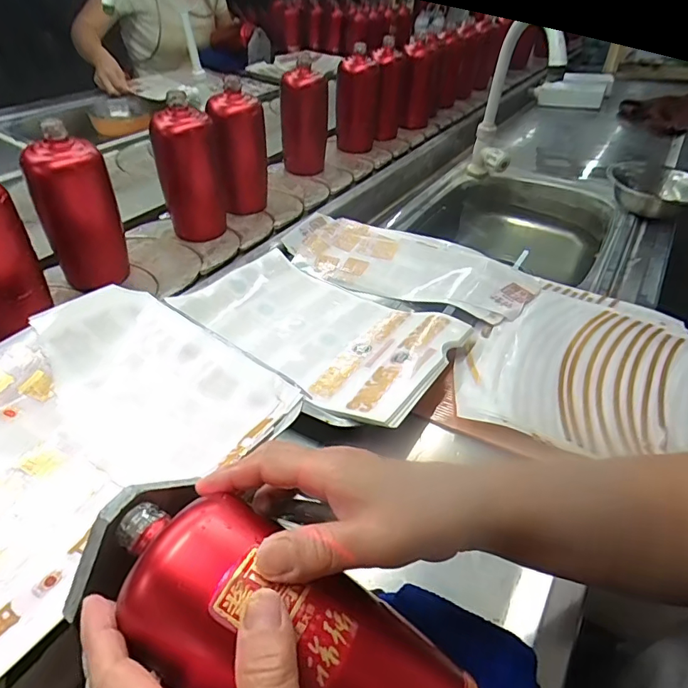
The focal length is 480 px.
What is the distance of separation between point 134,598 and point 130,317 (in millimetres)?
337

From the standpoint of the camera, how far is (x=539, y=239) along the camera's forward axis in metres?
0.867

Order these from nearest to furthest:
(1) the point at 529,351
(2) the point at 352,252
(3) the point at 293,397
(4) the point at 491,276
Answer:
(3) the point at 293,397, (1) the point at 529,351, (4) the point at 491,276, (2) the point at 352,252

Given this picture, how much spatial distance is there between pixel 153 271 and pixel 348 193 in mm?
375

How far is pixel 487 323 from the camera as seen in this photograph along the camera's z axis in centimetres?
56.1

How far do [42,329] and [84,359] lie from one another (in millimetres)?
52

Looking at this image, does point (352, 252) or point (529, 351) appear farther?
point (352, 252)

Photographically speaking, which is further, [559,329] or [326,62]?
[326,62]

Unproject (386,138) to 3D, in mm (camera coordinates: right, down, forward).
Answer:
(98, -474, 1099)

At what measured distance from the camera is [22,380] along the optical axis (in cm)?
43.5

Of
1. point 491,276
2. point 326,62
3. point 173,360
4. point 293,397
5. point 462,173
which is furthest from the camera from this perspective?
point 326,62

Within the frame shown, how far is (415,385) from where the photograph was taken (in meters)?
0.453

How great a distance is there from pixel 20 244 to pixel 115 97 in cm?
109.2

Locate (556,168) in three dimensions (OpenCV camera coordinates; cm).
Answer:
(47.4, -39.1, 106.0)

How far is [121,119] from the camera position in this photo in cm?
133.9

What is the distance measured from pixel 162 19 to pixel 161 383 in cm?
170.8

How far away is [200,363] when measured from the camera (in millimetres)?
441

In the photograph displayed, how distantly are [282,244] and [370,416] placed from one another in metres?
0.348

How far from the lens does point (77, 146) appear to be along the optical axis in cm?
53.4

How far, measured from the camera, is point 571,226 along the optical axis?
102.4 centimetres

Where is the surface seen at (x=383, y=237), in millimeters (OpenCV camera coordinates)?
(59, -160, 714)

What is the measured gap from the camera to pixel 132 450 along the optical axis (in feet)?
1.238

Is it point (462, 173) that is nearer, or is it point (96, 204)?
point (96, 204)
